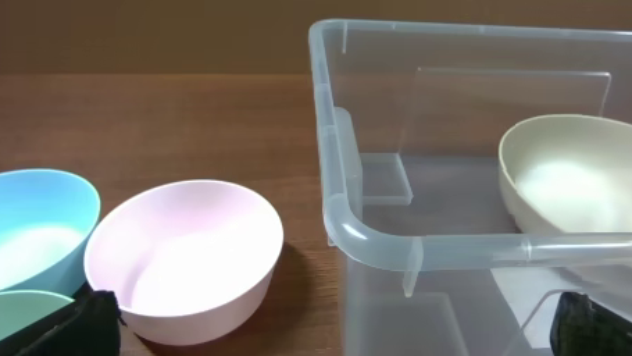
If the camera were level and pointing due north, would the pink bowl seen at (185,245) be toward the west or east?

West

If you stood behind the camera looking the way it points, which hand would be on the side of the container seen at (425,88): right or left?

Right

